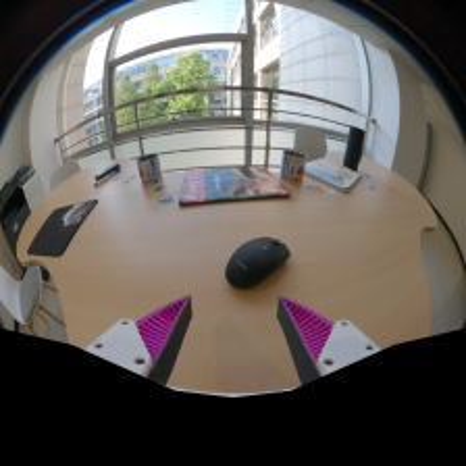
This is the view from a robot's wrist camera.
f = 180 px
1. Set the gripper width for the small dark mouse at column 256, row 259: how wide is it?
Just about 57mm.
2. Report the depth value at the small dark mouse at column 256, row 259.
Maybe 246mm.
